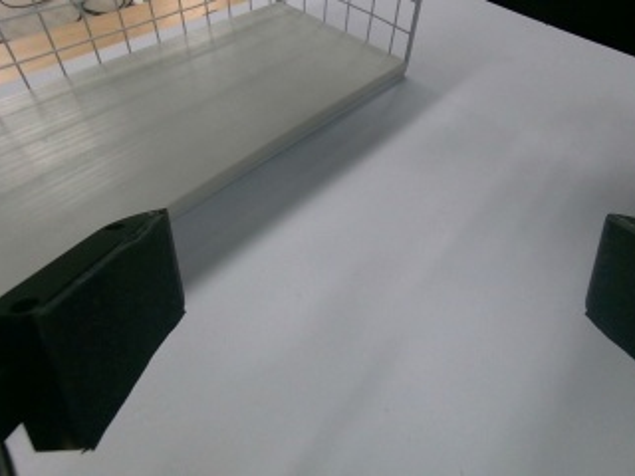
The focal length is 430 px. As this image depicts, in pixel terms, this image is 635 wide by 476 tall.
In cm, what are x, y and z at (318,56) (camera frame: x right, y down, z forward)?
(0.1, -15.1, 35.6)

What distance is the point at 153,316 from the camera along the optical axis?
8.2cm

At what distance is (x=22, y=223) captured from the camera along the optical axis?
0.230 m

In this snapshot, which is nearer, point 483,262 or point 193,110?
point 483,262

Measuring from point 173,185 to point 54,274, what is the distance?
19.4 cm

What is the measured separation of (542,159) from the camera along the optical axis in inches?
12.23

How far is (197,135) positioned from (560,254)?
0.240 meters

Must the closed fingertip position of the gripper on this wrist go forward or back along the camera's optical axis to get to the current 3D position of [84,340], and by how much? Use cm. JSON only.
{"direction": "back", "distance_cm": 4.5}

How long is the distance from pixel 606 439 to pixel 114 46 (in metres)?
0.431

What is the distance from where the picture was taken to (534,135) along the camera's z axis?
0.329 meters

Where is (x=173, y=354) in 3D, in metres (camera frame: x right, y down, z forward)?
(-0.066, 0.054, 0.204)

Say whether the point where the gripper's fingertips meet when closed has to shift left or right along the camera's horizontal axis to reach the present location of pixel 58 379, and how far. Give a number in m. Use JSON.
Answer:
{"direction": "left", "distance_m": 0.055}

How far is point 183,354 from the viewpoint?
204 millimetres

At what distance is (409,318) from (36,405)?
0.181 meters

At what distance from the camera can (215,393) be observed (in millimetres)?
193

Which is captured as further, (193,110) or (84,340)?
(193,110)

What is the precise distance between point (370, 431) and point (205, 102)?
238 millimetres

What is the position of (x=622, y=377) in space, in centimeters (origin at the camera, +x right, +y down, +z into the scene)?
(15.4, 7.1, 20.4)

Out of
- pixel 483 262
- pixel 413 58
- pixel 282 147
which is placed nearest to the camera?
pixel 483 262

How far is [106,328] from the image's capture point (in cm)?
7.0

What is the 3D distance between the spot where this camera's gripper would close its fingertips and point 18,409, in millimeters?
80

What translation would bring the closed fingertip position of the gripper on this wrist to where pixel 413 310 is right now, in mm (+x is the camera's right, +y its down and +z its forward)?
(31, 32, 113)

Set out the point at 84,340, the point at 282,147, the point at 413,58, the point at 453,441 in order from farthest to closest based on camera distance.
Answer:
the point at 413,58
the point at 282,147
the point at 453,441
the point at 84,340

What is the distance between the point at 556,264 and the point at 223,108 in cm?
24.1

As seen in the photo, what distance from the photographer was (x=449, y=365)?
0.671 feet

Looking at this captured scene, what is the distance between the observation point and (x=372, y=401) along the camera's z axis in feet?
0.632

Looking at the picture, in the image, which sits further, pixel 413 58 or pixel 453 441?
pixel 413 58
